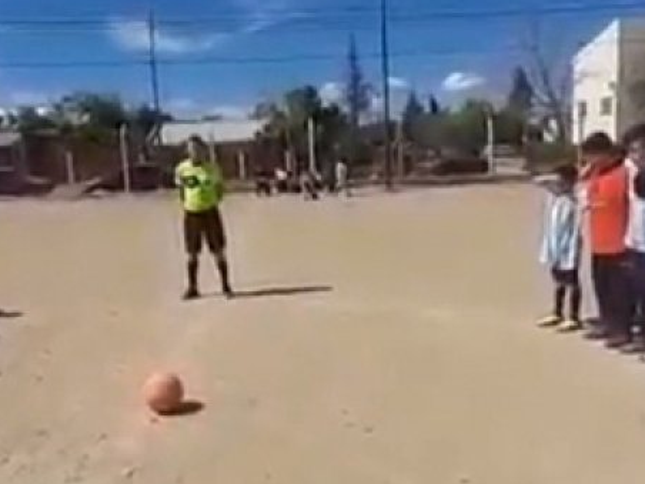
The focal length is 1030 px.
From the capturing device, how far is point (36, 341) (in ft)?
27.3

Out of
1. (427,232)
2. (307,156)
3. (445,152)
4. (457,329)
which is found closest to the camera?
(457,329)

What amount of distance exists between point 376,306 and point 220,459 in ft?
16.3

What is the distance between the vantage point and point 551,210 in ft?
28.8

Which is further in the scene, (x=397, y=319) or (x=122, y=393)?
(x=397, y=319)

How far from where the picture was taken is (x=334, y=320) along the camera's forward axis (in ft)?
29.2

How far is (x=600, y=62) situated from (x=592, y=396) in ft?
211

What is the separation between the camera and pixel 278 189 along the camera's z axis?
122 feet

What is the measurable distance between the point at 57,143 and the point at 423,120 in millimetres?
23822

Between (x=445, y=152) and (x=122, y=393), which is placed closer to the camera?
(x=122, y=393)

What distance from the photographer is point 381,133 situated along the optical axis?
49118 mm

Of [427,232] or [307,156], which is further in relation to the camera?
[307,156]

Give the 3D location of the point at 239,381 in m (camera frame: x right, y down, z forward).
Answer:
(-0.54, 0.90, 6.61)

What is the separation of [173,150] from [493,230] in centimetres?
3012

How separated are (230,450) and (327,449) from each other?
49 cm

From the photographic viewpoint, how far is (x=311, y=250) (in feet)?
52.1

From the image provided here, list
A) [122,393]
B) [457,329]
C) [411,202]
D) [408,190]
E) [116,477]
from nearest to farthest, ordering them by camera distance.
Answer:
[116,477] < [122,393] < [457,329] < [411,202] < [408,190]

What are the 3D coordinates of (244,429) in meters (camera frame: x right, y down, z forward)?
(-0.42, 1.01, 5.52)

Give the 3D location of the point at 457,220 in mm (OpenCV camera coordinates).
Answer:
(2751, -438, 21734)

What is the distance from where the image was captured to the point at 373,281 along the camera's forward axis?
38.9ft

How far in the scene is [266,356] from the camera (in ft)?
24.2

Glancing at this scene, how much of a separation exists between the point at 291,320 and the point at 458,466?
411 cm

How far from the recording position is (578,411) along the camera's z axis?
5.90 meters
